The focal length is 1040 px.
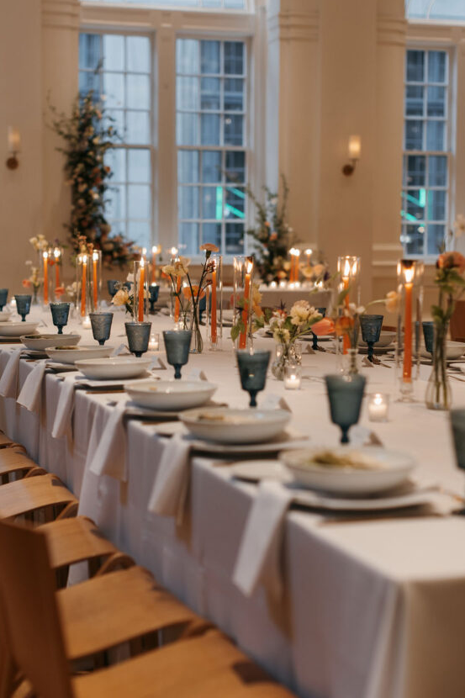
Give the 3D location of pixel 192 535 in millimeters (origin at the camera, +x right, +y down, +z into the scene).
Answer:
(-88, 415, 2314)

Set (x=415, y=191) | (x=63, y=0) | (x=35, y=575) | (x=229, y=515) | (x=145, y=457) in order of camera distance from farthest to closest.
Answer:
(x=415, y=191), (x=63, y=0), (x=145, y=457), (x=229, y=515), (x=35, y=575)

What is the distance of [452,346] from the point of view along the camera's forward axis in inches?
158

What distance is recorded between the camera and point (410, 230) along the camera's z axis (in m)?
12.0

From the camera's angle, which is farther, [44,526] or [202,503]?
[44,526]

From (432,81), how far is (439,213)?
59.5 inches

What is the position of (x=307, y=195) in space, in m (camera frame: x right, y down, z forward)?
(0.79, -1.62, 10.96)

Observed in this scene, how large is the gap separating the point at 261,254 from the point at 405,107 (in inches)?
108

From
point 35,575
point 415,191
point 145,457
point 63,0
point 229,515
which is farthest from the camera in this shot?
point 415,191

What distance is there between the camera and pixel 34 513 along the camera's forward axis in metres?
4.24

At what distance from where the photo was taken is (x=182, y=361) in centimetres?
324

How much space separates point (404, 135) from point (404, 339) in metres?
9.41

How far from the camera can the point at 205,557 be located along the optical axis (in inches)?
89.0

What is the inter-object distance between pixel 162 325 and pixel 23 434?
1486 millimetres

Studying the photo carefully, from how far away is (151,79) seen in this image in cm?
1101

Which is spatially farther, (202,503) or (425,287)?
(425,287)

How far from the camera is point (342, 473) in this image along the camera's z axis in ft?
5.92

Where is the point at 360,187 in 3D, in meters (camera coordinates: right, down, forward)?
(1.35, -1.71, 11.02)

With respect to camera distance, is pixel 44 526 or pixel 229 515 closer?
pixel 229 515

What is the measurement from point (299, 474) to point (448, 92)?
1098cm

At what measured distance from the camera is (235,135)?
37.5ft

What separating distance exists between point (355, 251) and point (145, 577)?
28.9ft

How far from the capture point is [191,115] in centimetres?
1128
